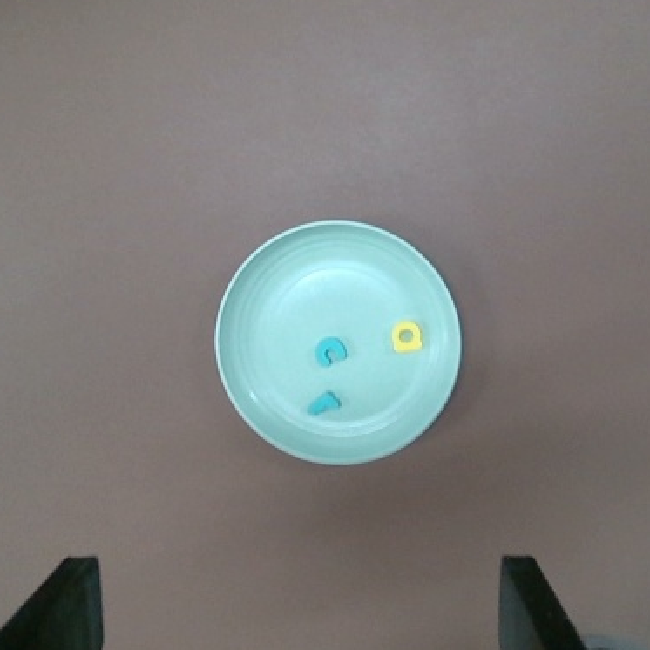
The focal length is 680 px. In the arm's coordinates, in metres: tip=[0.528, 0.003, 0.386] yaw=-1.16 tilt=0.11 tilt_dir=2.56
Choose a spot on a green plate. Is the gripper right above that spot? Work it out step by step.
Green plate: pixel (314, 370)
Spot straight below the gripper: (378, 319)
Error right in the image ≈ -0.054 m
Error up in the image ≈ -0.042 m
Image right, in the arm's axes = (cos(yaw), sin(yaw)) = (cos(-1.16), sin(-1.16)) = (0.399, -0.917)
Image up, in the arm's axes = (-sin(yaw), cos(yaw)) = (0.917, 0.399)
Move = error right * image right + error up * image up = -0.054 * (0.399, -0.917) + (-0.042) * (0.917, 0.399) = (-0.060, 0.033) m
Target = tip + move = (0.528, 0.003) + (-0.060, 0.033) = (0.468, 0.036) m
Length of the move = sqrt((-0.060)^2 + 0.033^2) = 0.068 m
Lined up (within 0.02 m)? 0.068 >= 0.02, so no
